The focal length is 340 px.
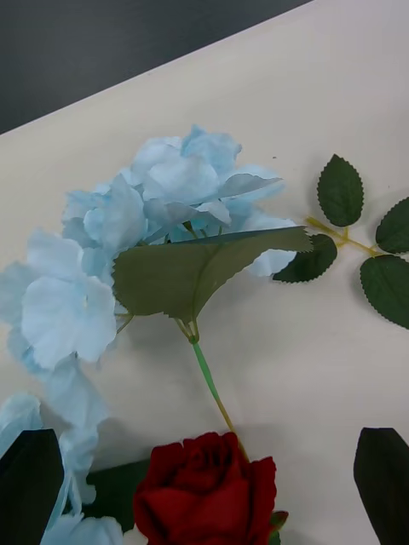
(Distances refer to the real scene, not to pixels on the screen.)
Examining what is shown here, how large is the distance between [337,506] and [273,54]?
31.5cm

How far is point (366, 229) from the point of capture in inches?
8.72

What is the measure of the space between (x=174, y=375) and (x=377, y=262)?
0.160 metres

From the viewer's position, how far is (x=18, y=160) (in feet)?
0.885

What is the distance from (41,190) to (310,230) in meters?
0.209

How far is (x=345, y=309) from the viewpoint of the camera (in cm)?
22.4

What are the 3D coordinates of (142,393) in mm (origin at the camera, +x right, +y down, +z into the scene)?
(-43, 89, 249)

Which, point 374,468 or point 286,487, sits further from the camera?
point 286,487

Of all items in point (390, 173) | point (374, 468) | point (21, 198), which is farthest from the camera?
point (21, 198)

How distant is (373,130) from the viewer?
8.72 inches

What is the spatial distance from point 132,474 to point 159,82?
0.963 ft

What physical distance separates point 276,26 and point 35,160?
0.207 metres

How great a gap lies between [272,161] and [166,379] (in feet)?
0.569

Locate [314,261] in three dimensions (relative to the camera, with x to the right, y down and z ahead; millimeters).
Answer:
(76, -8, 223)

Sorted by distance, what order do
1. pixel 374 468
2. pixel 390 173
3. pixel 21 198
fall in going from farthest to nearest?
pixel 21 198 > pixel 390 173 > pixel 374 468

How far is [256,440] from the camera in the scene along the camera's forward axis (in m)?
0.233

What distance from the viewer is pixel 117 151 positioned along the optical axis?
0.835 feet

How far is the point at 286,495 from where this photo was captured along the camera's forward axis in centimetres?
22.9

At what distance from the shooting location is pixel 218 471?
0.218 m

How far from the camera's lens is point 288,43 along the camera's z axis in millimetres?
232

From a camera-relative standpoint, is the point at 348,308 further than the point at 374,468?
Yes

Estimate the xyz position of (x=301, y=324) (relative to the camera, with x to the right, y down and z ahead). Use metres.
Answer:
(0.069, 0.034, 0.229)

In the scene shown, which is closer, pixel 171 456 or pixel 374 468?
pixel 374 468
